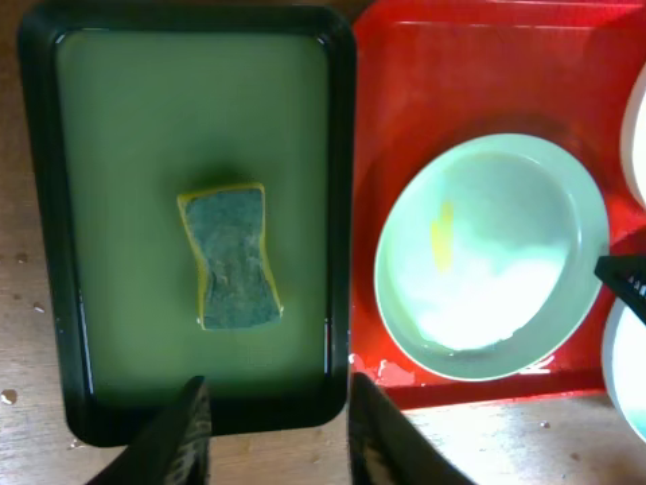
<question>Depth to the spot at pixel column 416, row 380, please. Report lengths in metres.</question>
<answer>0.360 m</answer>
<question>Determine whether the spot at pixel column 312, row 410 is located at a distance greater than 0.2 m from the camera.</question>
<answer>Yes</answer>
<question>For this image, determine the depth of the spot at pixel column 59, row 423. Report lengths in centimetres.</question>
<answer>30.1 cm</answer>
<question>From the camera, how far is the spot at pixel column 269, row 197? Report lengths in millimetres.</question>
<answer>301 mm</answer>
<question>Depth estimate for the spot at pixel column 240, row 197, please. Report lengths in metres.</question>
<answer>0.274 m</answer>
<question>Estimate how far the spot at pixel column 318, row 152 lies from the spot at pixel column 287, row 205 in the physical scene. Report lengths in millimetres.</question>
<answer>42 mm</answer>
